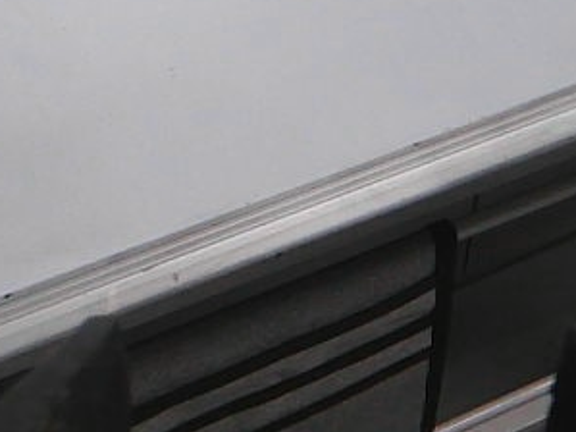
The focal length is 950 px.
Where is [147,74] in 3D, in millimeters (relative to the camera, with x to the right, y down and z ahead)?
(-42, -42, 283)

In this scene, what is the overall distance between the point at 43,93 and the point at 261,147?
6.8 centimetres

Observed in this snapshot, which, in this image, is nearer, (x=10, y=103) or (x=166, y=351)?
(x=10, y=103)

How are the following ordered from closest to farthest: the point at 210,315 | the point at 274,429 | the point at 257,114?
the point at 257,114 → the point at 210,315 → the point at 274,429

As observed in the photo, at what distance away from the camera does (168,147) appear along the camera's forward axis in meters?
0.293

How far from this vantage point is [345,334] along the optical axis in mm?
449

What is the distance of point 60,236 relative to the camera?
11.55 inches

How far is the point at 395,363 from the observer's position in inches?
19.65

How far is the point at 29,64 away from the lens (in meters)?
0.273

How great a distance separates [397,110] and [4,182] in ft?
0.405

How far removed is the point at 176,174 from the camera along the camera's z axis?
297mm

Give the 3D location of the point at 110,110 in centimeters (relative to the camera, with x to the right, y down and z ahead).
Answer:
(-5.3, -3.1, 28.4)

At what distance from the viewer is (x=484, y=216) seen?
0.434 meters

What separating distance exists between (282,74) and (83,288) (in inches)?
3.50

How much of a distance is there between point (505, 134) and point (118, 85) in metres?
0.130

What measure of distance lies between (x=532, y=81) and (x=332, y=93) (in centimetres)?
7.3

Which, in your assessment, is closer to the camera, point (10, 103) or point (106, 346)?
point (106, 346)

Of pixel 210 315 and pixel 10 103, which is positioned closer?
pixel 10 103

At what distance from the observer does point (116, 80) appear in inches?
11.06

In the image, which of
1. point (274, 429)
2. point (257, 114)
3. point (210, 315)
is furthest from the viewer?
point (274, 429)

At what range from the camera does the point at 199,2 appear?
0.279 meters

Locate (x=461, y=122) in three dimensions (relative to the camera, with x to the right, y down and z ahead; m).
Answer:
(0.059, -0.031, 0.317)

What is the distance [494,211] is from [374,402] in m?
0.149
